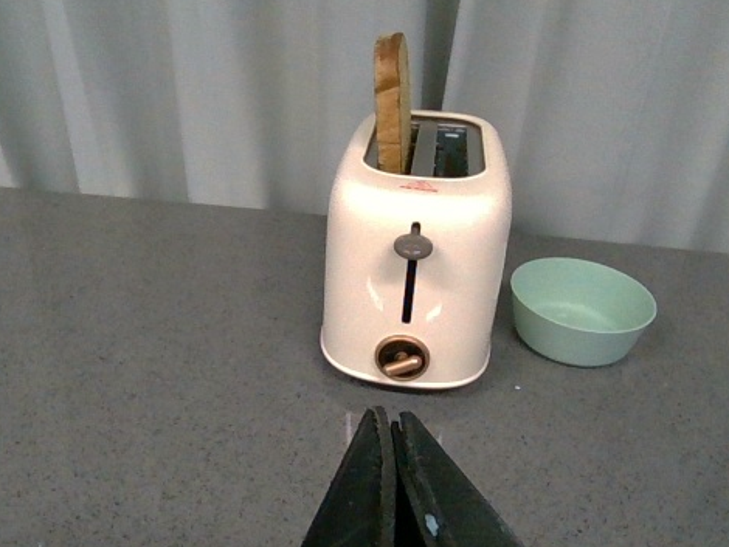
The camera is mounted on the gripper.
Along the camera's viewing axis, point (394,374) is 0.438 metres out.
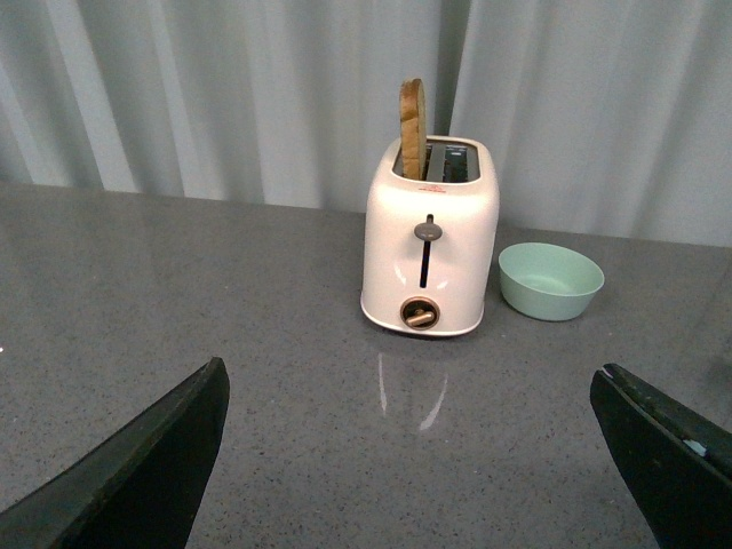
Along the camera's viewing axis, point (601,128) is 0.633 metres out.
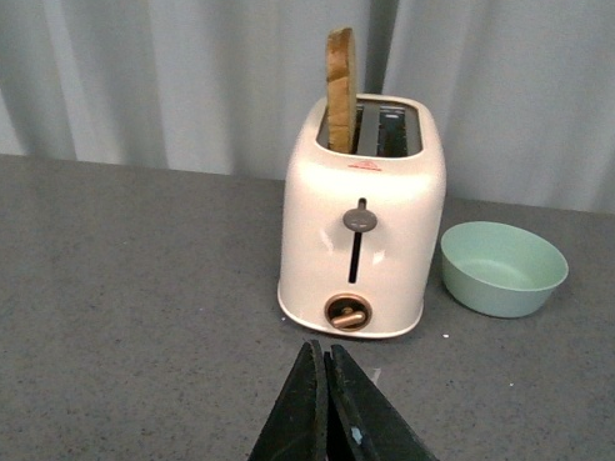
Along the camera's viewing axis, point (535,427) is 0.377 metres out.
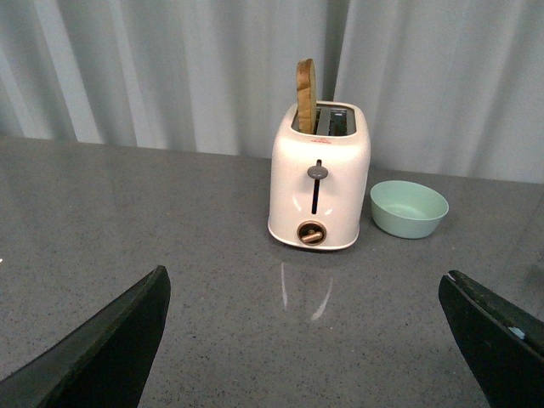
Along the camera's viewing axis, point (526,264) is 0.472 metres out.
